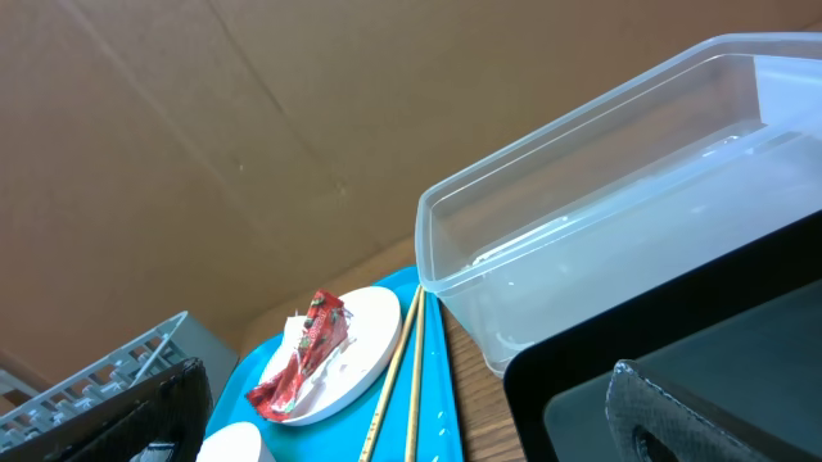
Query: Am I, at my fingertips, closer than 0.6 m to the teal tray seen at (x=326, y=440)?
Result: yes
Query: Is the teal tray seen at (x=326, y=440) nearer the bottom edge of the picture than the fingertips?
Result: yes
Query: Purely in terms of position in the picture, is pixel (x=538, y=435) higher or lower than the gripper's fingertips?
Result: lower
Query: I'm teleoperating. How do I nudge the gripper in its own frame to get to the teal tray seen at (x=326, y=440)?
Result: 0.073 m left / 0.252 m down / 0.184 m forward
